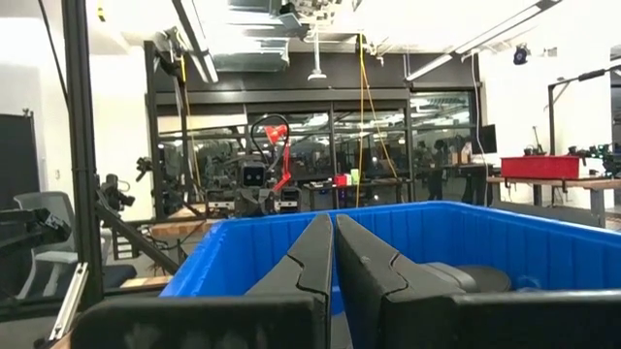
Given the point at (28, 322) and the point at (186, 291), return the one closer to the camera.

the point at (186, 291)

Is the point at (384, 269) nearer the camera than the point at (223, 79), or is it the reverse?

the point at (384, 269)

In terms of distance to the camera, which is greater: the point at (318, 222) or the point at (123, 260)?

the point at (123, 260)

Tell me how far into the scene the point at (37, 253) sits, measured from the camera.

about 87.0 in

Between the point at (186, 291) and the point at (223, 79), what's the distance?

about 208.7 in

